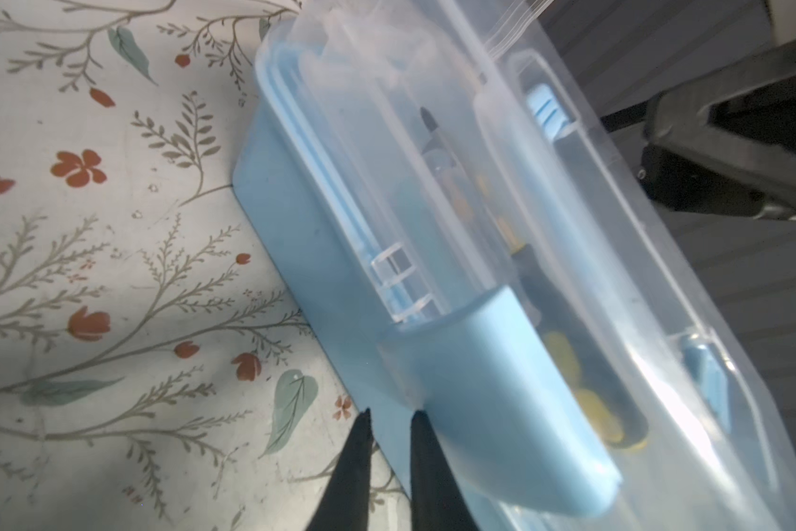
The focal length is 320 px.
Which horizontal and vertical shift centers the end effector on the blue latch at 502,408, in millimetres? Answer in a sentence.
Correction is 26 mm right and 25 mm up.

